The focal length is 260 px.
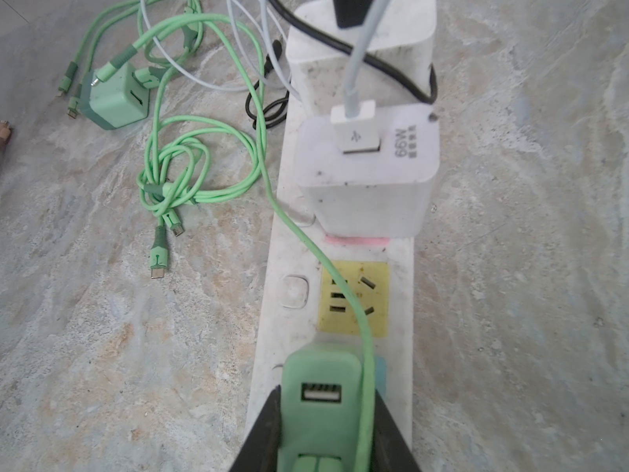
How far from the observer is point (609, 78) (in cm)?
15.7

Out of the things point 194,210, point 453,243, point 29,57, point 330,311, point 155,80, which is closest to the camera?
point 330,311

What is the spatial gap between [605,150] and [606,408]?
0.13 m

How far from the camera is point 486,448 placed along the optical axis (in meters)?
0.12

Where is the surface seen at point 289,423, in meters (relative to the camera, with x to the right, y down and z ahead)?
(-0.008, 0.054, 0.079)

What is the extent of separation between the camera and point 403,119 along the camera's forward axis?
0.317ft

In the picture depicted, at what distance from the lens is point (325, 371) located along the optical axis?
3.22 inches

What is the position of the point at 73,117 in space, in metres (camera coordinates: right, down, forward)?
(-0.234, -0.108, 0.277)

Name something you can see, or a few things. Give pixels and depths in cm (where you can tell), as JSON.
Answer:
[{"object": "yellow socket", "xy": [374, 274], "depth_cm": 13.0}, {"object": "green plug", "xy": [321, 367], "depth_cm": 8.2}, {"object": "blue socket", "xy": [381, 374]}, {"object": "strip", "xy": [400, 286], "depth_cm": 12.6}]

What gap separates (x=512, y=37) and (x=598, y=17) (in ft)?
0.16

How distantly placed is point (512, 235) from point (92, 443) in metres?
0.30

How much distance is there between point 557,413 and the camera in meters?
0.12

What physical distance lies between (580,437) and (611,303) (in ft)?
0.21

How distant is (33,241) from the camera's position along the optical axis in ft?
0.82

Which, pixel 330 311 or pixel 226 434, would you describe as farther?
pixel 226 434

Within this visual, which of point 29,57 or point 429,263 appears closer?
point 429,263

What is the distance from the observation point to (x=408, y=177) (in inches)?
3.47

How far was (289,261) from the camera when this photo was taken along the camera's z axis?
0.14m
